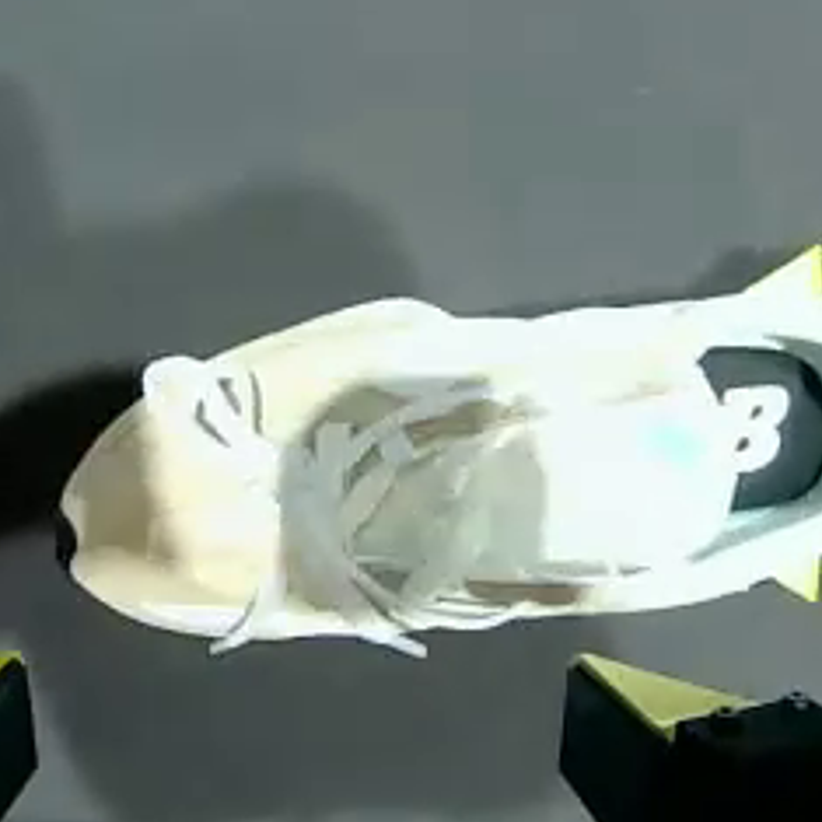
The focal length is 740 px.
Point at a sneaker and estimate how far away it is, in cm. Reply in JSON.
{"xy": [498, 473], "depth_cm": 17.6}
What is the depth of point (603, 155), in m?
0.268
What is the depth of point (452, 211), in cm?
27.2
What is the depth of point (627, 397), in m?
0.174
